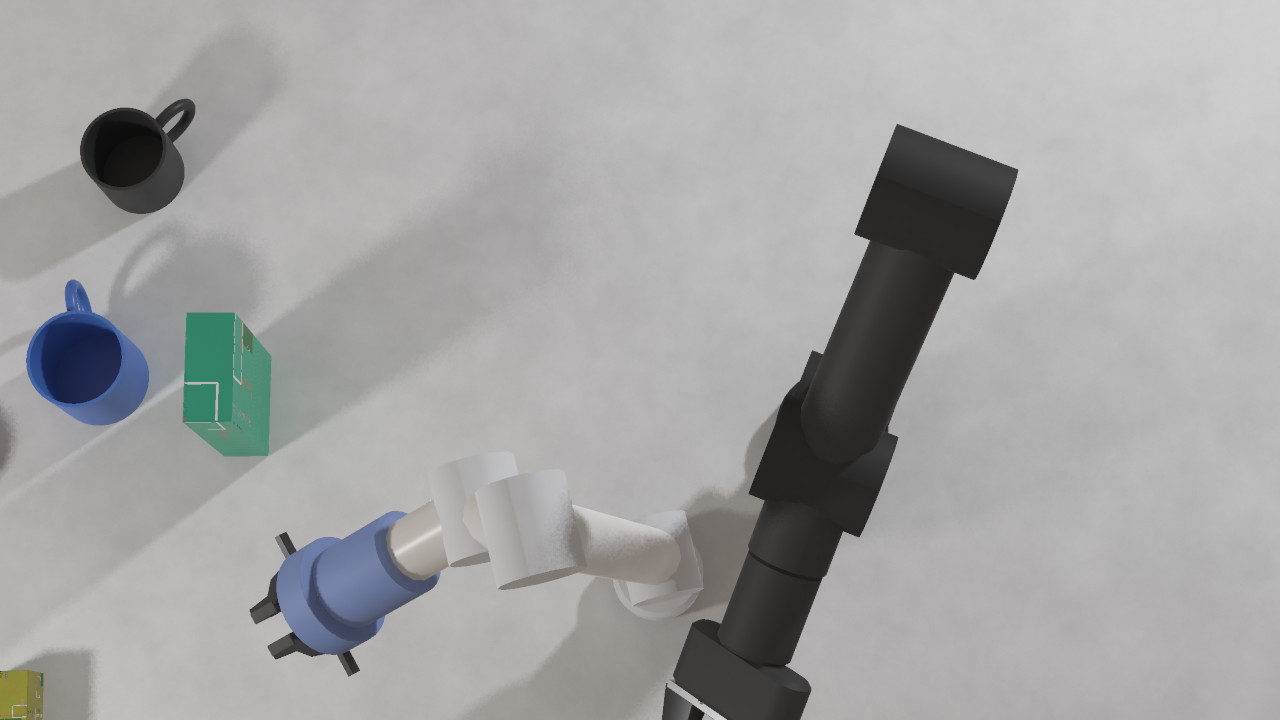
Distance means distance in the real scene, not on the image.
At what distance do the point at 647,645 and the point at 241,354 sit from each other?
424 millimetres

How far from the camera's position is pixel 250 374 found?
1.815 m

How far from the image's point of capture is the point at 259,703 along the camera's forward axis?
1.859 m

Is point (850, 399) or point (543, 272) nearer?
point (850, 399)

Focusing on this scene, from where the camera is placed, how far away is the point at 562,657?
186.6 cm

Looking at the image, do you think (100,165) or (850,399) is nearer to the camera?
(850,399)

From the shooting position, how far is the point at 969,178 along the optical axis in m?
1.311

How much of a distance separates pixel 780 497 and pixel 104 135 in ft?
2.594

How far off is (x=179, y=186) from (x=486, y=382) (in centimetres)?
32.7

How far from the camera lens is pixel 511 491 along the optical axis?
1.374 meters

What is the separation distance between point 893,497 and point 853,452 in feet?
1.581

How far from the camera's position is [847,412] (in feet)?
4.603

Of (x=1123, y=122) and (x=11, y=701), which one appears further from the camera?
(x=1123, y=122)

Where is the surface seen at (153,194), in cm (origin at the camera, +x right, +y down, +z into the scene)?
(-42.4, -14.4, 190.5)

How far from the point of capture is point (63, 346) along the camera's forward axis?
6.233 ft

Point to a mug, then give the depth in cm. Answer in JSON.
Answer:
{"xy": [86, 364], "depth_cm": 191.4}

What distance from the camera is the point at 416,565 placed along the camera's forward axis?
4.835ft

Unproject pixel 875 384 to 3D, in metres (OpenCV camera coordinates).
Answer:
(0.150, 0.016, 1.389)
